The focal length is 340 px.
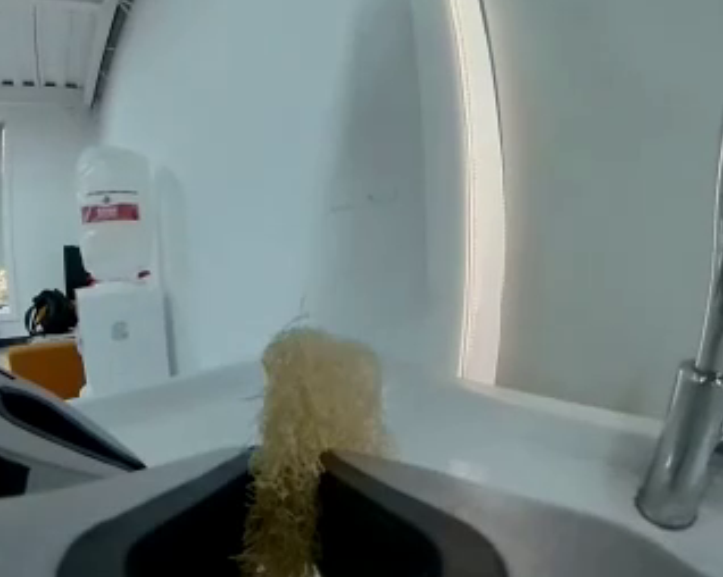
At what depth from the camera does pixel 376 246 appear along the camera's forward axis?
1.401 feet

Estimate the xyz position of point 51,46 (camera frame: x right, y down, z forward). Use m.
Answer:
(-2.733, -2.279, 1.933)

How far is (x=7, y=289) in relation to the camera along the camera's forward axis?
2.440 meters

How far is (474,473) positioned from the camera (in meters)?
0.263

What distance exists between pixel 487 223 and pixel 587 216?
124 mm

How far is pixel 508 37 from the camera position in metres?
0.412

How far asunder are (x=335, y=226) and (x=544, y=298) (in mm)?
294

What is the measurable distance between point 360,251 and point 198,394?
28.6 centimetres

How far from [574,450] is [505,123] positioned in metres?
0.397

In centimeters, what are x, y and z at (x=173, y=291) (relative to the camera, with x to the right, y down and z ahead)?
(-61.7, 1.3, 102.2)

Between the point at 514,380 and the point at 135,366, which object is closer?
the point at 514,380

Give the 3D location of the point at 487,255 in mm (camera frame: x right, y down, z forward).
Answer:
(169, -43, 457)

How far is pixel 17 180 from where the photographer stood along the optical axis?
8.054 feet

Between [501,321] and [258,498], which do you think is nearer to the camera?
[258,498]

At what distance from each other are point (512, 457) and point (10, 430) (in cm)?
34.5

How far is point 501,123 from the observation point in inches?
17.36

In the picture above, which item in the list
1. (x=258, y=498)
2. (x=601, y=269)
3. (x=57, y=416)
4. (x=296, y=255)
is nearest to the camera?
(x=258, y=498)

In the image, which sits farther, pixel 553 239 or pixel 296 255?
pixel 296 255

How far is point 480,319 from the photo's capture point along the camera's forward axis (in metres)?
0.461

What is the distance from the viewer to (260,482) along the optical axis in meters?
0.086

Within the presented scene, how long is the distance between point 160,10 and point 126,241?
1.109m

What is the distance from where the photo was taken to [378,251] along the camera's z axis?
42.4cm

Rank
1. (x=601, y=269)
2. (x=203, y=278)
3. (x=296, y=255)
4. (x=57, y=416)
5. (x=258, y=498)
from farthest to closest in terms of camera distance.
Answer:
(x=203, y=278)
(x=296, y=255)
(x=601, y=269)
(x=57, y=416)
(x=258, y=498)
